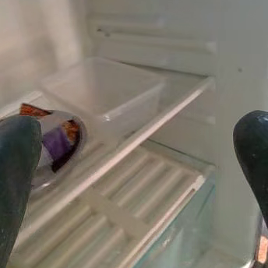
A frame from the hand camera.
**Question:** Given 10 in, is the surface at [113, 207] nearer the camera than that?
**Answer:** no

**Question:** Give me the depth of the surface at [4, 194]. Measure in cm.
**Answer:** Estimated at 7.0 cm.

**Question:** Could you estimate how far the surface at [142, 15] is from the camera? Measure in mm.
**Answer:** It's 480 mm away.

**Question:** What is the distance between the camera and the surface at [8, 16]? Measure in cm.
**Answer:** 45.3 cm from the camera.

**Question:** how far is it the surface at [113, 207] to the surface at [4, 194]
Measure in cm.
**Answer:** roughly 42.6 cm

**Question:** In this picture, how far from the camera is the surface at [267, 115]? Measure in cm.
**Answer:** 9.6 cm.

